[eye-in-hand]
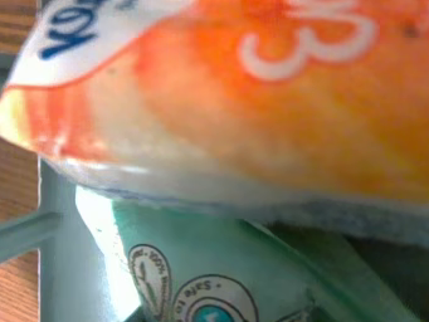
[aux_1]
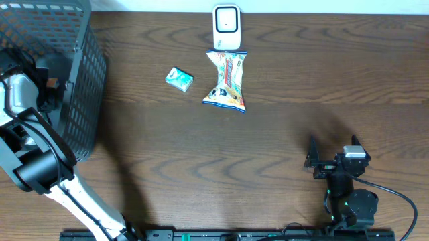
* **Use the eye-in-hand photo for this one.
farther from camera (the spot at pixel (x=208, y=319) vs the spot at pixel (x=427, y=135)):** the spot at pixel (x=208, y=319)
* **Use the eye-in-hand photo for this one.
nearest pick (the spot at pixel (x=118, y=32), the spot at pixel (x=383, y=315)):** the spot at pixel (x=118, y=32)
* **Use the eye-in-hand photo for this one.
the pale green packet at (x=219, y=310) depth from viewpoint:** 6 centimeters
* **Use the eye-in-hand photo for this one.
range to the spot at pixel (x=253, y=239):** 7 centimeters
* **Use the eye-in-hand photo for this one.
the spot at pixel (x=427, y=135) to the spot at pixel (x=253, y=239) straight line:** 4 centimeters
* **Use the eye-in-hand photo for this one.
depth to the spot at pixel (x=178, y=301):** 7 centimeters
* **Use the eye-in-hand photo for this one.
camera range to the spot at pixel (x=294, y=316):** 6 centimeters
